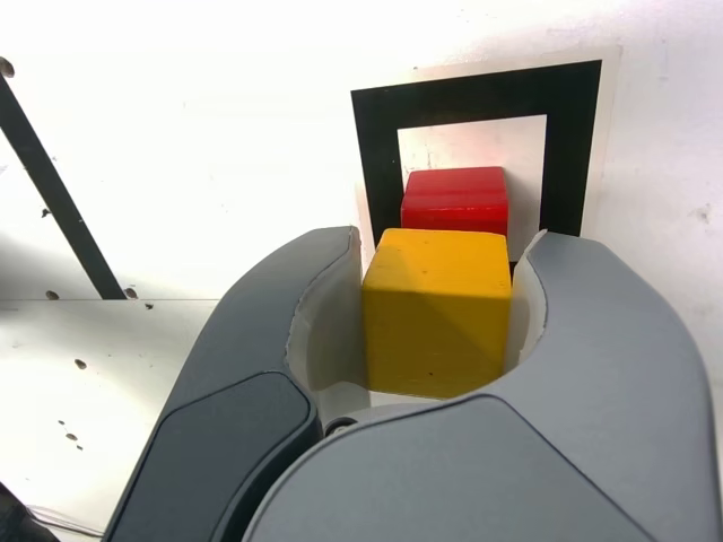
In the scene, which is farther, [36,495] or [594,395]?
[36,495]

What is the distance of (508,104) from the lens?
0.177 metres

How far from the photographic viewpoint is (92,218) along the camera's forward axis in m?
0.253

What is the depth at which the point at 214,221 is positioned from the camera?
23.7 cm

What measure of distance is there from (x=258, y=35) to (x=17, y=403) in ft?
1.308

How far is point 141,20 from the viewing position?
187mm

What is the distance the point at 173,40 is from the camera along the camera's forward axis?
0.188 m

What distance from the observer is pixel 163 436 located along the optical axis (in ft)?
0.219

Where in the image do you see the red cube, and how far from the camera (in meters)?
[455,200], 0.165 meters

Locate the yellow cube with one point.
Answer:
(435, 311)

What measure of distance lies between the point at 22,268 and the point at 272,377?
11.80 inches

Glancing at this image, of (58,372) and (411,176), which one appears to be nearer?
(411,176)

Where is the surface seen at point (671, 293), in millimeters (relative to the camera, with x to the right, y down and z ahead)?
(150, 10, 209)

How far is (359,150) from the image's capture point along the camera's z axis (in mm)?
200

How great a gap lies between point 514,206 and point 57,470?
1.684 ft

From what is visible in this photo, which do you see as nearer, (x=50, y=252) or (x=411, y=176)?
(x=411, y=176)

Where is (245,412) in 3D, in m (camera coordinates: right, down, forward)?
(-0.018, 0.022, 0.069)

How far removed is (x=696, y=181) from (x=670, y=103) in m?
0.036

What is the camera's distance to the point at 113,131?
21.9cm
